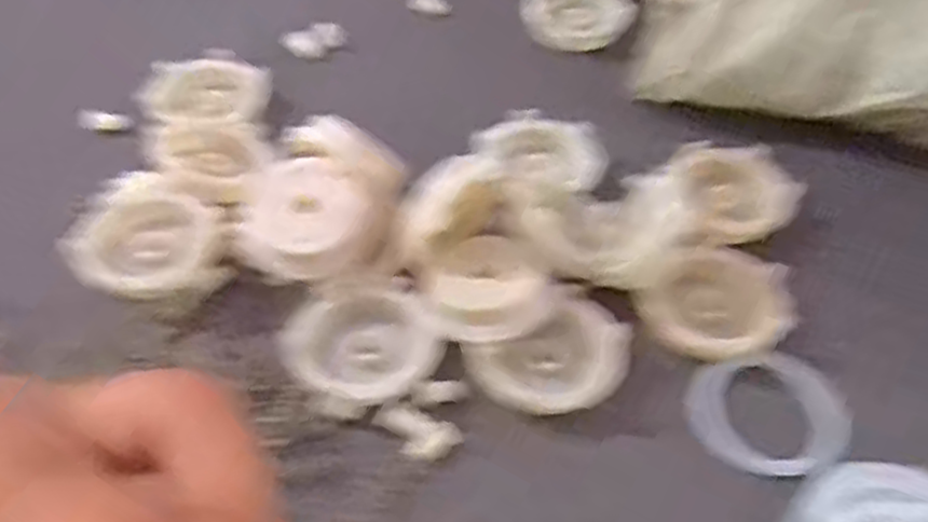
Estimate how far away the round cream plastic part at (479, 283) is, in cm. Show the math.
Endpoints: (418, 288), (556, 288)
Real size ≈ 5.9 cm
Size in the image = 556 − 418 = 138 px
Focal length ≈ 860 px
Depth = focal length × real size / size in the image = 860 × 5.9 / 138 = 36.8 cm
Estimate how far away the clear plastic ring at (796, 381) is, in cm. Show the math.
Endpoints: (684, 411), (850, 412)
Real size ≈ 6.7 cm
Size in the image = √((850 − 684)² + (412 − 411)²) = 166 px
Depth = focal length × real size / size in the image = 860 × 6.7 / 166 = 34.7 cm
